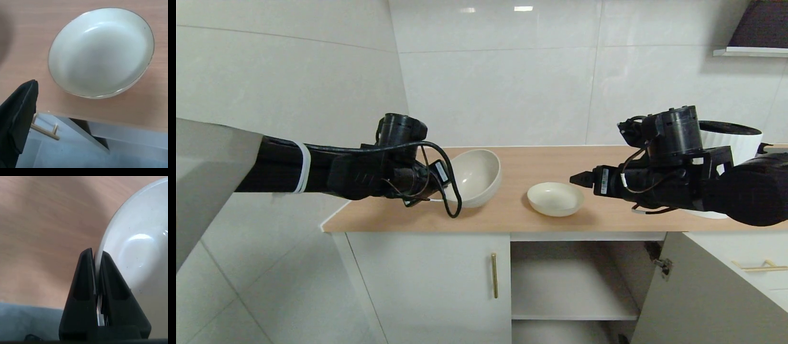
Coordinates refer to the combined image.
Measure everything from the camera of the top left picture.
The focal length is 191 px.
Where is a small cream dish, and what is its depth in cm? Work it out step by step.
Position in the image: (101, 52)
Endpoints: (64, 89), (139, 15)
Apparent span = sqrt((139 - 64)^2 + (89 - 15)^2) = 105 px
True span ≈ 13.2 cm
Depth = focal length * true span / apparent span = 191 * 13.2 / 105 = 24.0 cm
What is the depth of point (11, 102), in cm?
9.4
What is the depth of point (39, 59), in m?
0.28
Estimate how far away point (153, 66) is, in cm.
23.0
